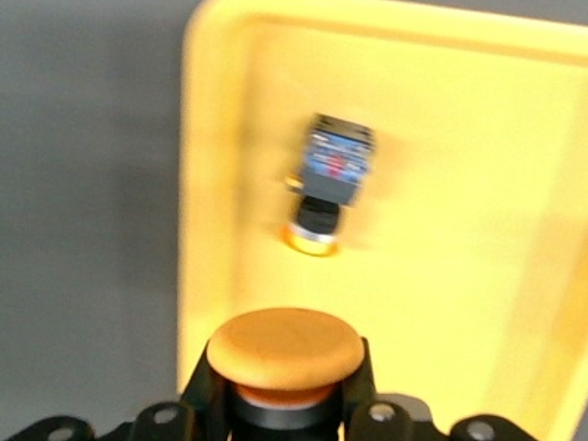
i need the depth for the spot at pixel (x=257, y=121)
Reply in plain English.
0.327 metres or so.

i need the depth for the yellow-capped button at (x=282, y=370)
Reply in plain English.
0.128 metres or so.

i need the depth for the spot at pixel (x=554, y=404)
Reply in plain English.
0.380 metres or so.

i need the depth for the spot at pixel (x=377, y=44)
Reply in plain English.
0.300 metres or so.

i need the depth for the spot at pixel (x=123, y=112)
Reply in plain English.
0.335 metres or so.

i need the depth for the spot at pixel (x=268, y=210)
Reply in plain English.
0.354 metres or so.

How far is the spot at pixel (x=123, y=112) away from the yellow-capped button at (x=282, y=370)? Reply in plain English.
Around 0.248 metres.

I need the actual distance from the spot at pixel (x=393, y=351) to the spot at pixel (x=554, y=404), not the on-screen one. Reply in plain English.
They're about 0.110 metres apart.

